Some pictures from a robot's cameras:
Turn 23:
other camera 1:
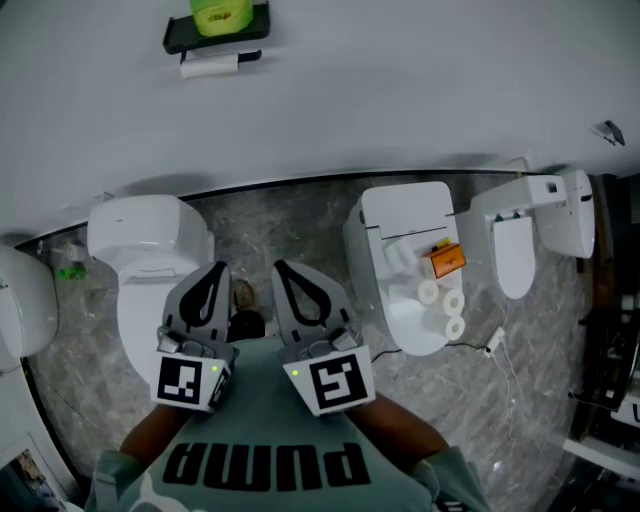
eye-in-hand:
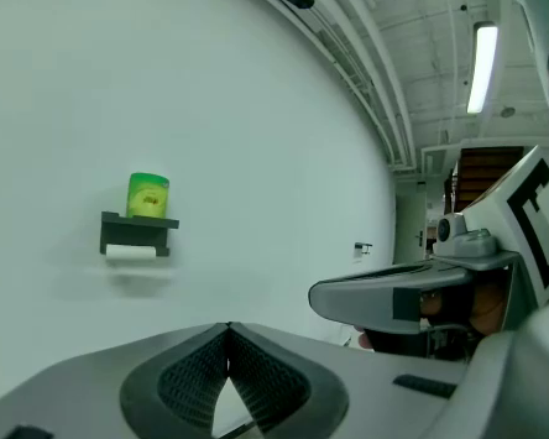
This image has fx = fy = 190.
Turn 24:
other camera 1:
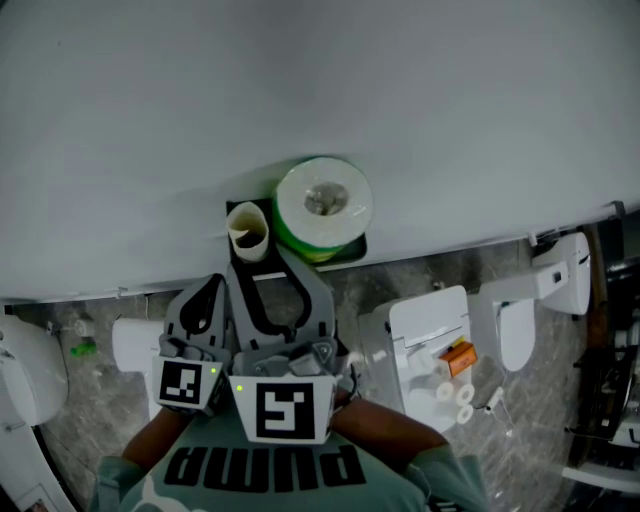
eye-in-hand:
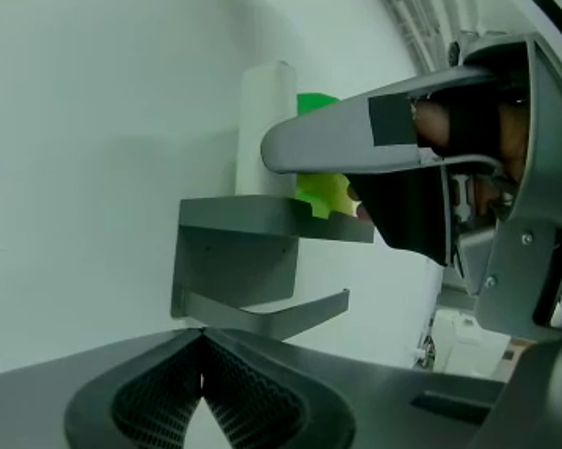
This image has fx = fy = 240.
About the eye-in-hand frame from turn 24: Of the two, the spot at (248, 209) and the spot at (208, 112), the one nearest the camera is the spot at (248, 209).
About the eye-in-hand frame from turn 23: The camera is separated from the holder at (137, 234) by 378 mm.
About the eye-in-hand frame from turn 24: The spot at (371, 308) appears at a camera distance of 540 mm.
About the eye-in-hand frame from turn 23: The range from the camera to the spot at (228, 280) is 589 mm.
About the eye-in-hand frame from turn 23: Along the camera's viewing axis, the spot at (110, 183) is 328 mm out.
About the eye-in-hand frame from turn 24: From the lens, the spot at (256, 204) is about 124 mm away.
